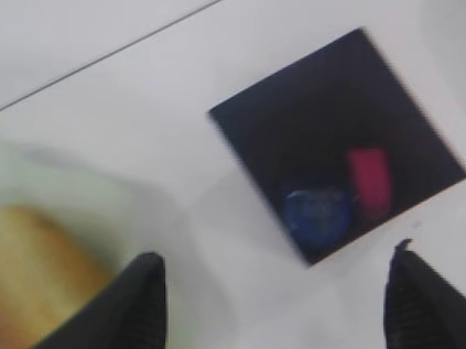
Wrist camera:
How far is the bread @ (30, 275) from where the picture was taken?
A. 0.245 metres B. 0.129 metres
A.
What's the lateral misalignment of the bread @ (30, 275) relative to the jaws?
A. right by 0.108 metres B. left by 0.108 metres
B.
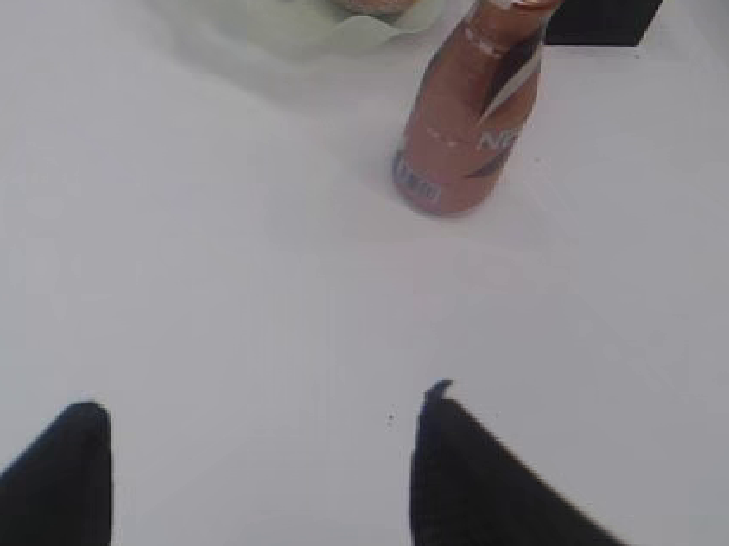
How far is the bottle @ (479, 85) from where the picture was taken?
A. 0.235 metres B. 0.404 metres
B.
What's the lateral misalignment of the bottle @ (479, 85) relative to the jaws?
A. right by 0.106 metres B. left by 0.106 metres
A.
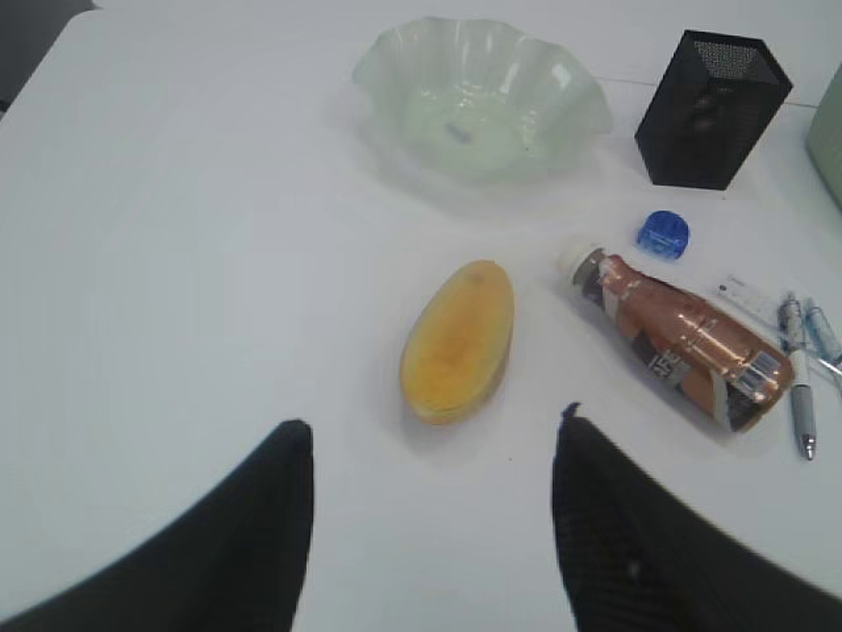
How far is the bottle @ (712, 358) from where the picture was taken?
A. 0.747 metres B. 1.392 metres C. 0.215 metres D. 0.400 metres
D.
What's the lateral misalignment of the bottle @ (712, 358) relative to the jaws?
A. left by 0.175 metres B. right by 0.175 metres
B.
